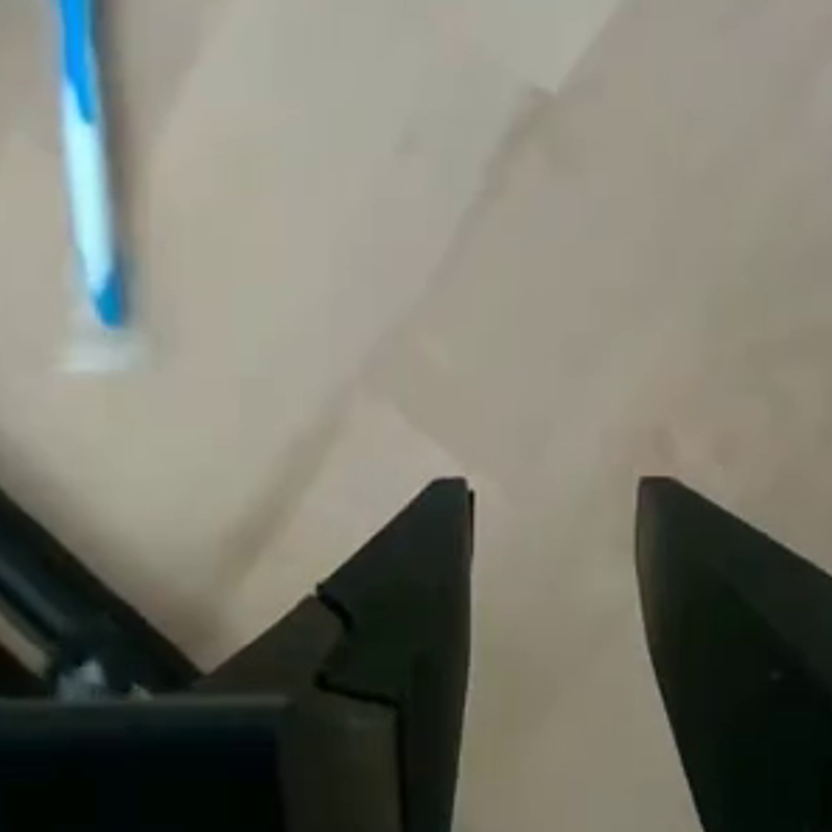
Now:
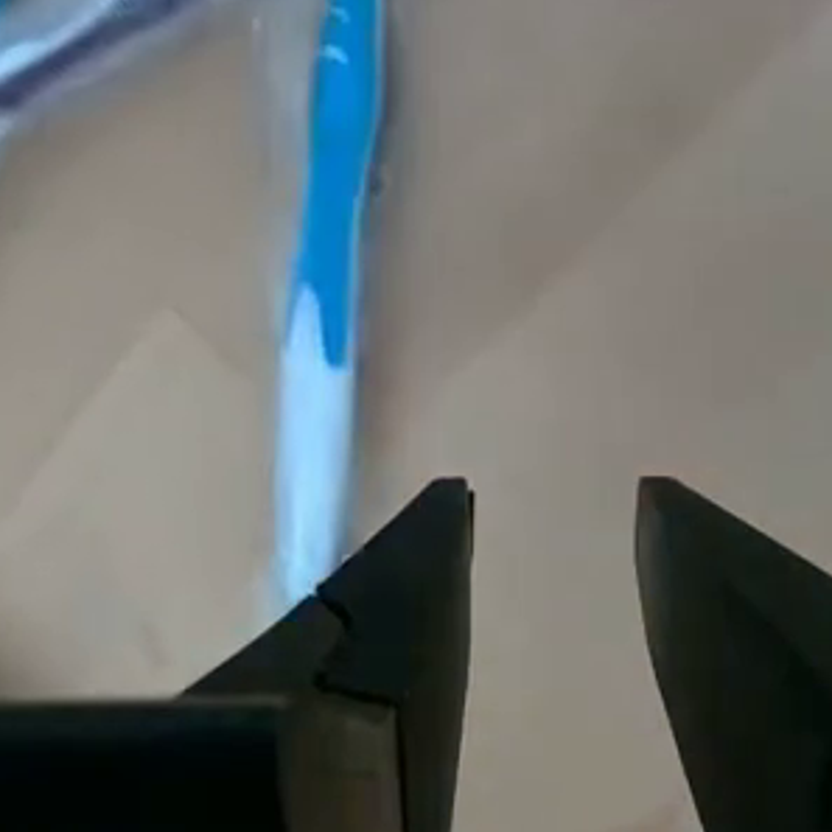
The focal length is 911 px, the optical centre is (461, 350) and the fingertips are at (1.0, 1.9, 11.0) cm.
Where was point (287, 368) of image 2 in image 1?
[68, 141]
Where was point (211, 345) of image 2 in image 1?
[35, 142]
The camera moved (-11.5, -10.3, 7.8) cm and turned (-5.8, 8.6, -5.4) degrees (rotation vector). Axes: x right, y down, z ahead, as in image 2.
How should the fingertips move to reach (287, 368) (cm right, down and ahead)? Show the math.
Match in image 1: (68, 141)
Lens distortion: small
Without the rotation = (68, 141) rotated by (5.8, -8.6, 5.4) degrees = (-94, -28)
Disparity in y = -28 − 368 = -396 px
Pixels from centre = -28 − 350 = -378 px
Depth = (focal length × move down − pixels from centre × move ahead) ÷ disparity = (911 × (-10.3) − (-378) × 7.8) ÷ (-396) = (-9383.3 − (-2948.4)) ÷ (-396) = -6434.9 ÷ (-396) = 16.2 cm
Right of the camera = (x − centre x) × depth ÷ focal length = (287 − 461) × 16.2 ÷ 911 = -3.1 cm
Down from the camera = (y − centre y) × depth ÷ focal length = (368 − 350) × 16.2 ÷ 911 = 0.3 cm
From the fingertips = (right, down, depth) − fingertips = (-3.1, 0.3, 16.2) − (1.0, 1.9, 11.0) = (-4.1, -1.6, 5.2) cm
Between the fingers? no
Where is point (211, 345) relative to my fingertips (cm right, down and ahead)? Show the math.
Match in image 1: (35, 142)
Lens distortion: small
Without the rotation = (35, 142) rotated by (5.8, -8.6, 5.4) degrees = (-134, -33)
Disparity in y = -33 − 345 = -378 px
Pixels from centre = -33 − 350 = -383 px
Depth = (focal length × move down − pixels from centre × move ahead) ÷ disparity = (911 × (-10.3) − (-383) × 7.8) ÷ (-378) = (-9383.3 − (-2987.4)) ÷ (-378) = -6395.9 ÷ (-378) = 16.9 cm
Right of the camera = (x − centre x) × depth ÷ focal length = (211 − 461) × 16.9 ÷ 911 = -4.6 cm
Down from the camera = (y − centre y) × depth ÷ focal length = (345 − 350) × 16.9 ÷ 911 = -0.1 cm
From the fingertips = (right, down, depth) − fingertips = (-4.6, -0.1, 16.9) − (1.0, 1.9, 11.0) = (-5.6, -2.0, 5.9) cm
Between the fingers? no
